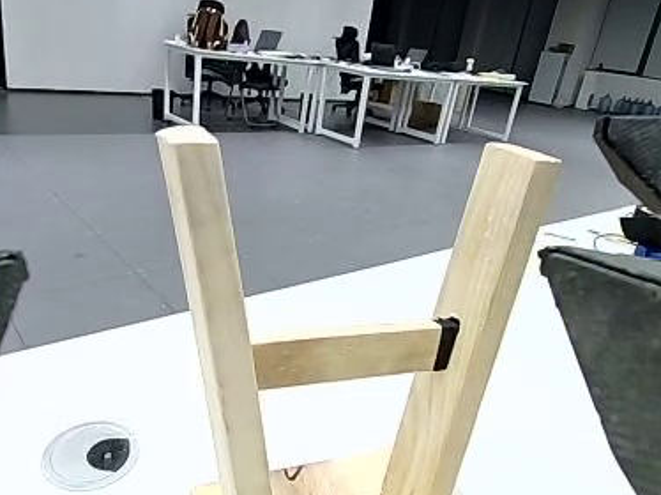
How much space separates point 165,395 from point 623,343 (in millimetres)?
391

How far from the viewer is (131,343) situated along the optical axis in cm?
47.1

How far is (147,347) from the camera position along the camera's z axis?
471mm

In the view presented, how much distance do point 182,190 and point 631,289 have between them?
0.144m

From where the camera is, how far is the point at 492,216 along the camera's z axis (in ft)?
0.806

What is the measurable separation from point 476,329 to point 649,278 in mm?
187

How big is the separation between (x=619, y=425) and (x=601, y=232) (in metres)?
1.012

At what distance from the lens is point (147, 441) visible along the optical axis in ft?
1.211

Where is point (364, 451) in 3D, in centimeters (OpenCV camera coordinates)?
(2.3, 14.0, 36.5)

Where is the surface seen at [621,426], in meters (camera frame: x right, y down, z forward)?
(0.044, 0.027, 0.082)

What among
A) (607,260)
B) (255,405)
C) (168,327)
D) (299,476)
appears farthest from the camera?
(168,327)

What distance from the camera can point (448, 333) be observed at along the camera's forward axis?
264 mm

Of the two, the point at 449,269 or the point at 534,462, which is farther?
the point at 534,462

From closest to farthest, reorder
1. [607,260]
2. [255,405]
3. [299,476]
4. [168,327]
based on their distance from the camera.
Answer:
[607,260] < [255,405] < [299,476] < [168,327]

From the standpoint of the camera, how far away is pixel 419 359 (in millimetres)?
262

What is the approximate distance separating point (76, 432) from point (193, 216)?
261 mm

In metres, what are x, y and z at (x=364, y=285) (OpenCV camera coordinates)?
(0.043, 0.047, 0.666)

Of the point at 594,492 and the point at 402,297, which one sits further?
the point at 402,297

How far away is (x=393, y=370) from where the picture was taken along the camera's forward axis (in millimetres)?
259

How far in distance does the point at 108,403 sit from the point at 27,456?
66 mm

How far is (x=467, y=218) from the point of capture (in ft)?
0.852

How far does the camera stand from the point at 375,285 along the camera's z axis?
2.199 feet

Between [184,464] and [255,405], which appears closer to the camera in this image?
[255,405]
